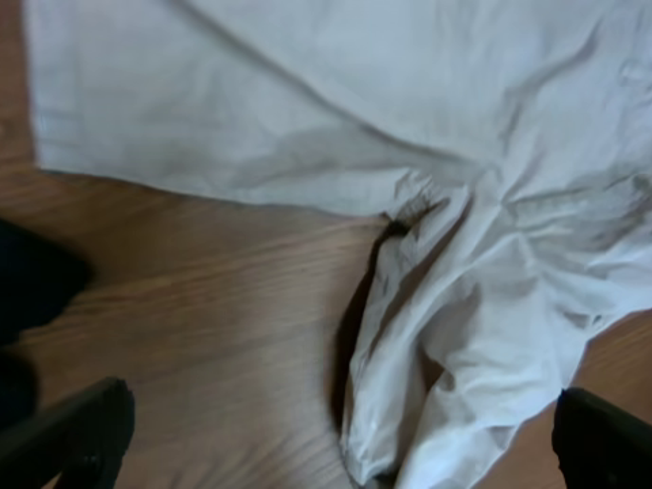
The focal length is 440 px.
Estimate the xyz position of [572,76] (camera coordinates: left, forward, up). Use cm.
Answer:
(-21.1, 36.6, 14.4)

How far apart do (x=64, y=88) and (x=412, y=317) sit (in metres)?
0.29

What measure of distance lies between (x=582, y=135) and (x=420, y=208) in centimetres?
16.5

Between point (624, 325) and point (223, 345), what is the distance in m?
0.39

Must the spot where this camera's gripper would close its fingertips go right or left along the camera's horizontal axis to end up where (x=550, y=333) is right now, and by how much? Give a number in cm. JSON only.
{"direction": "right", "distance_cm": 15.7}

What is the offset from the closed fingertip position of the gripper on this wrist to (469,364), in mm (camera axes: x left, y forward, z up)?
(-97, 208, -50)

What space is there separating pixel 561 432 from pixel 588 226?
0.32 metres

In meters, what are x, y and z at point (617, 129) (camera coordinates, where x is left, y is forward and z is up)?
(-0.264, 0.384, 0.104)

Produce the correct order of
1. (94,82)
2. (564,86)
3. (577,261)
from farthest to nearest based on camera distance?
(564,86), (577,261), (94,82)

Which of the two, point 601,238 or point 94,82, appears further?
point 601,238

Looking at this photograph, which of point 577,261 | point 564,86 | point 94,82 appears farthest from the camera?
point 564,86

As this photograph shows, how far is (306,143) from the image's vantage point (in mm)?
331

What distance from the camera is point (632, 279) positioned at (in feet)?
1.06

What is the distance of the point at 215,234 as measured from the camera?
0.33 metres

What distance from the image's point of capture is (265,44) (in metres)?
0.31

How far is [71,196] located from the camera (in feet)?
1.00

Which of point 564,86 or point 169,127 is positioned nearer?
point 169,127

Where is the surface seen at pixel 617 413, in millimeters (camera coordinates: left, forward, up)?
(-52, 75, -30)

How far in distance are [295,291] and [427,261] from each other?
0.11m

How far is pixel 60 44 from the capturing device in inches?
11.32

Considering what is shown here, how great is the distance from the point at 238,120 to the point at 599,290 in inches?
11.76

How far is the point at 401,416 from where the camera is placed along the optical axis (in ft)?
1.10

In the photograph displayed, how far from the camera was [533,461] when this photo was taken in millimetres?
438

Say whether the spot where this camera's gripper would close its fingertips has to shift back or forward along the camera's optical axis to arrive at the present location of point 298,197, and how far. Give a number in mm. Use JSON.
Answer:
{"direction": "forward", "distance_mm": 243}

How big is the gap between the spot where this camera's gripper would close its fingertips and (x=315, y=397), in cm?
29.5

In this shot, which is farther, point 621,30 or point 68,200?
point 621,30

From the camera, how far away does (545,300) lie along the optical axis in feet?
1.01
